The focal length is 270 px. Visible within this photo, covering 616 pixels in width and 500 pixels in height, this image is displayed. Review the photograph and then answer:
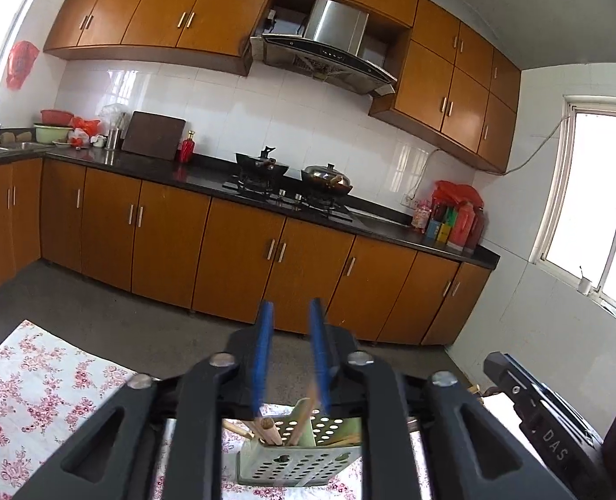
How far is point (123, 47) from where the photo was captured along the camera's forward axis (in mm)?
1004

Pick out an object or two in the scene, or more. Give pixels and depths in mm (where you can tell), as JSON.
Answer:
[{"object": "lidded pot", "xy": [328, 179], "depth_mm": 1443}, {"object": "cutting board", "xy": [154, 134], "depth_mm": 1452}, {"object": "floral cloth", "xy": [40, 398]}, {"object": "range hood", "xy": [328, 48], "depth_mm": 1119}, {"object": "perforated utensil holder", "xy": [297, 456], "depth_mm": 211}, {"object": "kitchen counter", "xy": [204, 172]}]

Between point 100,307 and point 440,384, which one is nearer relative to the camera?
point 440,384

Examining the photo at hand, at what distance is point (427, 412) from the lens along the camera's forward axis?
0.231 feet

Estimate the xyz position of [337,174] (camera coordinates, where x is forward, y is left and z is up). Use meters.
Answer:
(1.461, -0.164, 0.414)

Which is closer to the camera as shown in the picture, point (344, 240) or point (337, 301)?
point (344, 240)

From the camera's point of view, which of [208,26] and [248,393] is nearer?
[248,393]

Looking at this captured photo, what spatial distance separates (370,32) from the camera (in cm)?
141.9

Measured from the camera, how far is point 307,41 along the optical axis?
1.088 m

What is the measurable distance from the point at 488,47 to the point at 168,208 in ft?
7.939

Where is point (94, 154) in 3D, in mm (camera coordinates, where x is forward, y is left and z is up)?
(1173, 1252, 554)

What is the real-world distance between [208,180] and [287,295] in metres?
0.739

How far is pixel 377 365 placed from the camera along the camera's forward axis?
0.081 meters

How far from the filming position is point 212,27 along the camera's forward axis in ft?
3.433

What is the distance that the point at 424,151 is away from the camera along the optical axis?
1.855m

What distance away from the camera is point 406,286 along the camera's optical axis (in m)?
1.545

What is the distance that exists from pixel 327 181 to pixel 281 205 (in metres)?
0.313

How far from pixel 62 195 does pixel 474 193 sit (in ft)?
9.119
